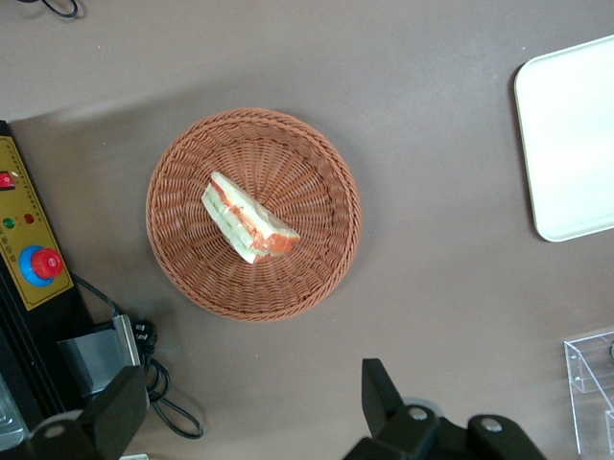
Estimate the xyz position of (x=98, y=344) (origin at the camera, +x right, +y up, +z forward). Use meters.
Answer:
(-0.296, -0.154, 0.518)

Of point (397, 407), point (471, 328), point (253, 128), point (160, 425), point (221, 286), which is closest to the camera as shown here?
point (397, 407)

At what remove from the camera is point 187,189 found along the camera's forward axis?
54.1 cm

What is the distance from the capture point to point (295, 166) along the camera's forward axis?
534 millimetres

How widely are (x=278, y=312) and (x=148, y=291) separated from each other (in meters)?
0.218

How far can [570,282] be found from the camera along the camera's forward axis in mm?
573

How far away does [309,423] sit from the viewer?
0.629 metres

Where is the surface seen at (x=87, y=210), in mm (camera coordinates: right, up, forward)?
(-335, 37, 558)

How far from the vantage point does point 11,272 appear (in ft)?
1.494

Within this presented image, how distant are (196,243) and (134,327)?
158mm

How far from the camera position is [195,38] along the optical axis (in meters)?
0.511

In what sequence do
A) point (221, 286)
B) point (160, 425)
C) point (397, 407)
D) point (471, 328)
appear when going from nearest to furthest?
point (397, 407), point (221, 286), point (471, 328), point (160, 425)

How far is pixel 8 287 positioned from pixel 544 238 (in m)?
0.729

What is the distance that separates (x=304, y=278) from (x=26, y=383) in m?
0.370

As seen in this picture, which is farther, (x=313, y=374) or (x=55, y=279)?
(x=313, y=374)

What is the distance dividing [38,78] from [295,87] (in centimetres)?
36.3

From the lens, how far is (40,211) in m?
0.536

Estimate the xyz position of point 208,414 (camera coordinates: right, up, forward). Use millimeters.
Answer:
(-171, -304, 626)

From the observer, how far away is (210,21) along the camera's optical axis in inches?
19.93

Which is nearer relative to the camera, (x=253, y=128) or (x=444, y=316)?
(x=253, y=128)

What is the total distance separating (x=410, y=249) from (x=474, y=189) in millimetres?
129

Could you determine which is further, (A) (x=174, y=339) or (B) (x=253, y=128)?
(A) (x=174, y=339)

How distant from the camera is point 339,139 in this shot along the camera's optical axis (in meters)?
0.535
